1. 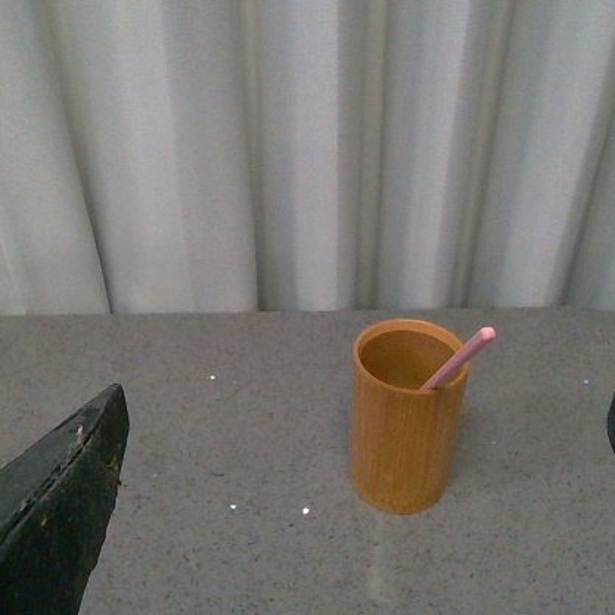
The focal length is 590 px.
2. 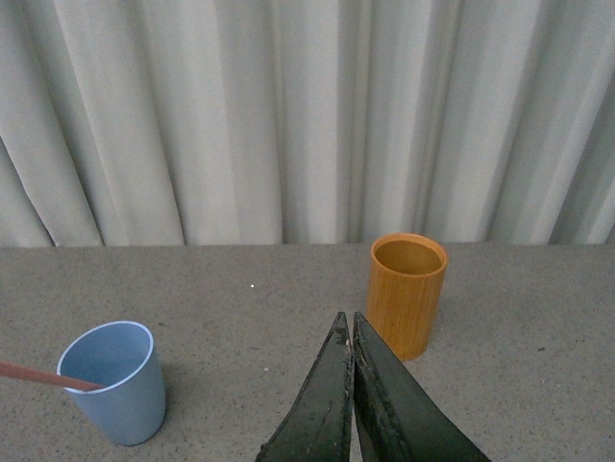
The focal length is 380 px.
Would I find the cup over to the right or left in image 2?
Left.
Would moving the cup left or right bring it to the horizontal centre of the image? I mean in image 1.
Left.
